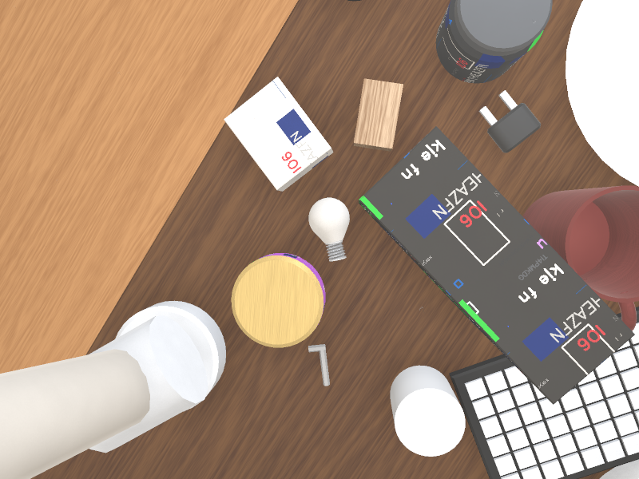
What's the extra depth of the bulb located at (330, 225) beyond the box located at (494, 266)? Tell me briefly. -> Estimated 0.175 m.
What's the extra depth of point (636, 304) beyond point (417, 259)? Tell me briefly. -> Estimated 0.192 m.
What's the extra depth of point (372, 177) beyond point (510, 9)? Tell me briefly. -> Estimated 0.108 m.
What's the extra depth of point (94, 120) beyond point (412, 192)? Tell me briefly. -> Estimated 0.956 m.
the depth at point (170, 385)? Tell me briefly. -> Approximately 0.383 m.
The cylinder located at (426, 411) is how far from the bulb located at (330, 225)? Tell me briefly. -> Best guess: 0.178 m.
